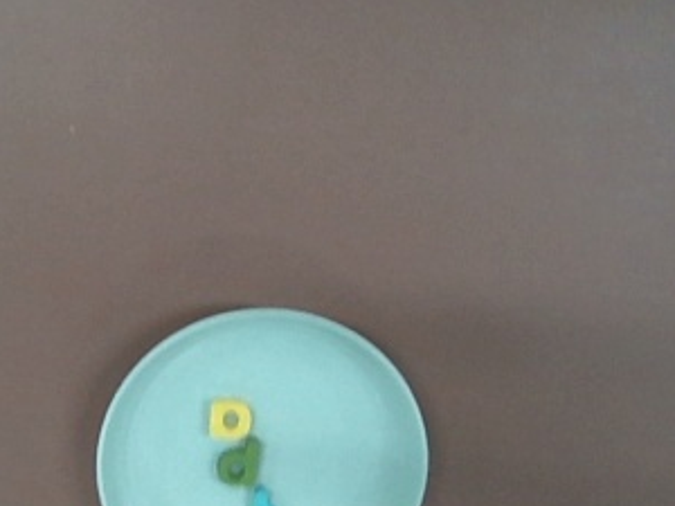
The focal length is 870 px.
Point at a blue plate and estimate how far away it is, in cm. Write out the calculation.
Location: (340, 435)
Opposite edges: (97, 462), (426, 462)
Span in pixels = 426 - 97 = 329 px
Actual span: about 19.7 cm
Depth = focal length * actual span / span in pixels = 870 * 19.7 / 329 = 52.1 cm
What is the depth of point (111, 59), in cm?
47.8
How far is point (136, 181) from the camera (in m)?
0.50
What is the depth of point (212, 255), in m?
0.51
